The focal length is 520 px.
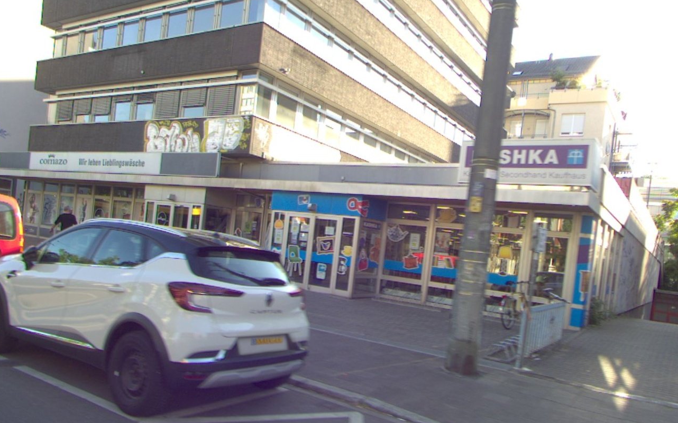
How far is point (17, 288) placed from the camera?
18.5 ft

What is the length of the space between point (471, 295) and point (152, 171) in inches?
607

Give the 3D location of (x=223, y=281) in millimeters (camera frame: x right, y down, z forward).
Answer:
(-1036, 610, 4714)

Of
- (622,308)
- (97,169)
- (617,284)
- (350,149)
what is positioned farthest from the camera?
(350,149)

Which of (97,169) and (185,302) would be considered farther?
(97,169)

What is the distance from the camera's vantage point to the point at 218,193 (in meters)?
18.2

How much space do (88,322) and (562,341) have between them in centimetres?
912

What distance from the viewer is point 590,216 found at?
481 inches

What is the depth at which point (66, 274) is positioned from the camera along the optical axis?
521 centimetres

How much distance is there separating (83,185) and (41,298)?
21.2 metres

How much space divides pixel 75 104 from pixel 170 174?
9063mm

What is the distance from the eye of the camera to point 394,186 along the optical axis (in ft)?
50.1

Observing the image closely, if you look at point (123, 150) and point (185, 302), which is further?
point (123, 150)

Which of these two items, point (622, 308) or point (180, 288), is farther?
point (622, 308)

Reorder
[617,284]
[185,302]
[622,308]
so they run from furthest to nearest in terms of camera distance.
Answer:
[622,308], [617,284], [185,302]

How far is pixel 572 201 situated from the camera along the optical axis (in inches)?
433

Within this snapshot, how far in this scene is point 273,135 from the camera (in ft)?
61.0

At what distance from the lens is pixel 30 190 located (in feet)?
89.3

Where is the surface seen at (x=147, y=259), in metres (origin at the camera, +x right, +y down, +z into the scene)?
(-1.76, 0.43, 4.86)

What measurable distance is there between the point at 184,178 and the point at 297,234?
17.6 feet

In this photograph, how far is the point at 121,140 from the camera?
21.8 m

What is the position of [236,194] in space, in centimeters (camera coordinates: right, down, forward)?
(-365, -57, 1886)

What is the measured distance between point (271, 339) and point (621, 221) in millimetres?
14782
